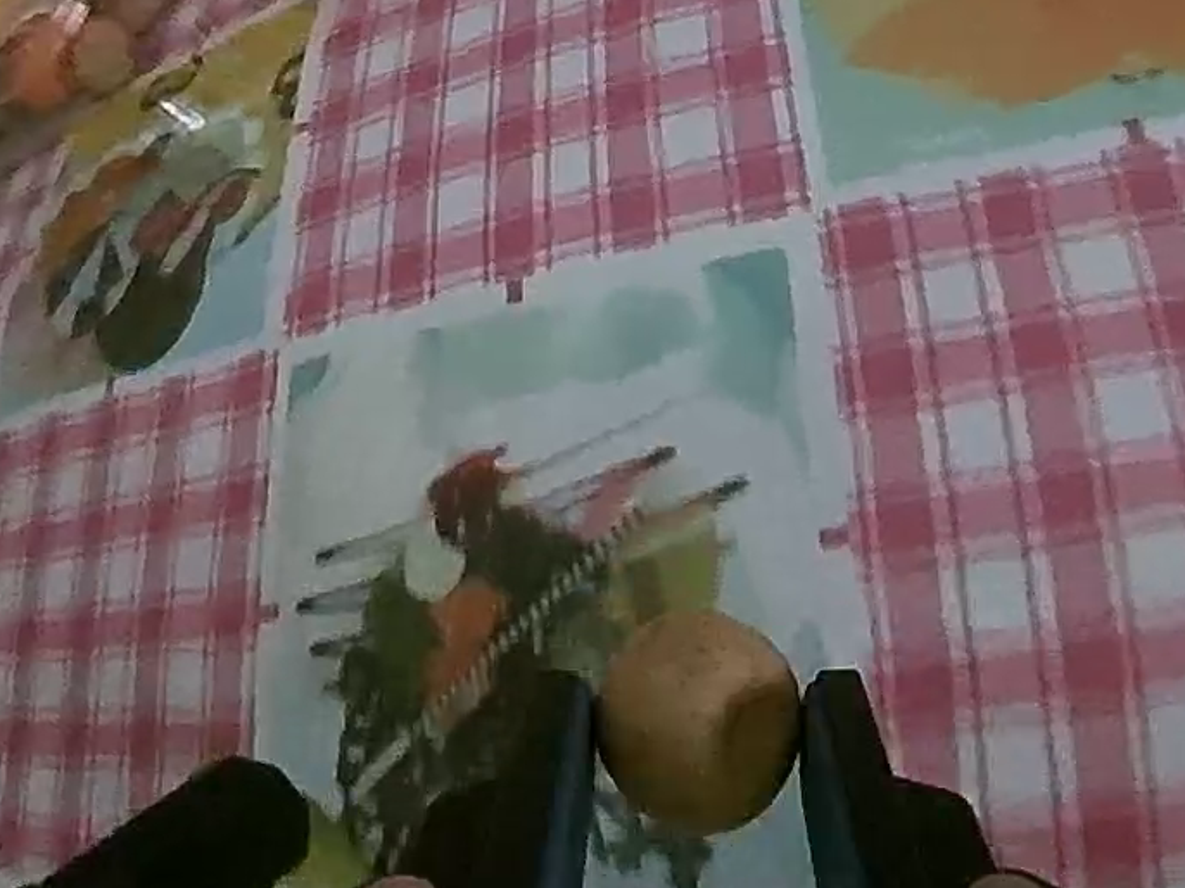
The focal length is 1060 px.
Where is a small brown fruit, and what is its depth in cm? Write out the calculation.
Location: (700, 740)
Edge pixels: (698, 610), (698, 838)
Size in the image = 838 - 610 = 228 px
Actual size ≈ 2.6 cm
Depth = focal length * actual size / size in the image = 1060 * 2.6 / 228 = 12.1 cm
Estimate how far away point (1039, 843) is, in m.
0.140
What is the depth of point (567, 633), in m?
0.179
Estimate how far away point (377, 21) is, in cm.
25.6
